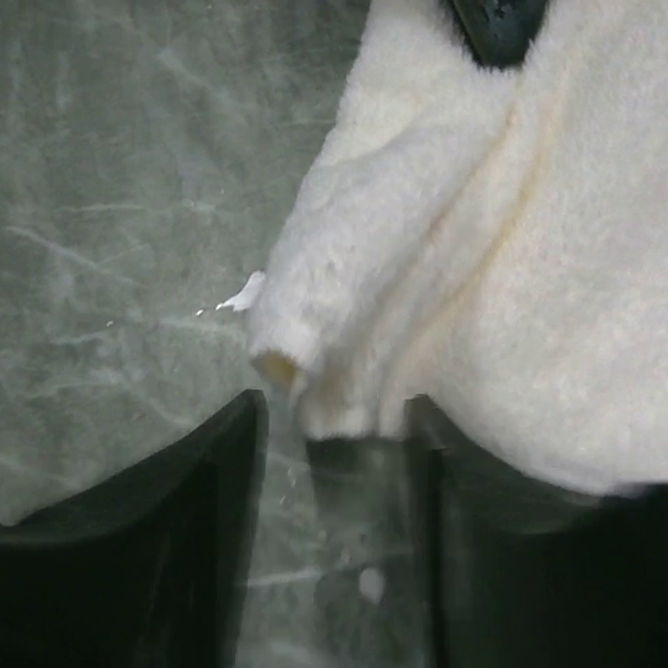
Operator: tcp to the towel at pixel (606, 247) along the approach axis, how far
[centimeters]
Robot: I'd say 2.6 cm.
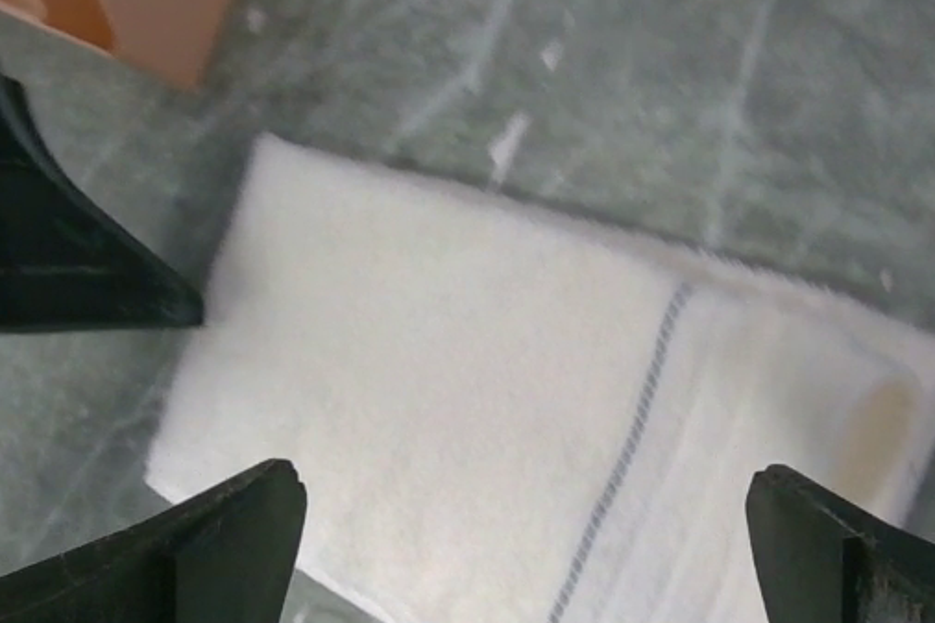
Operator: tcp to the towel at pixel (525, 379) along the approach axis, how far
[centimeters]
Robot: I'd say 9.4 cm.
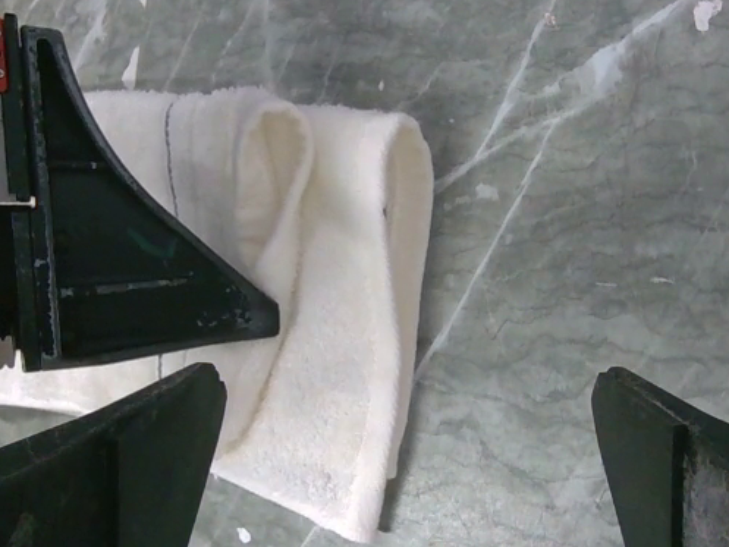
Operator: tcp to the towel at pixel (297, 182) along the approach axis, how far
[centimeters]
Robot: I'd say 10.6 cm.
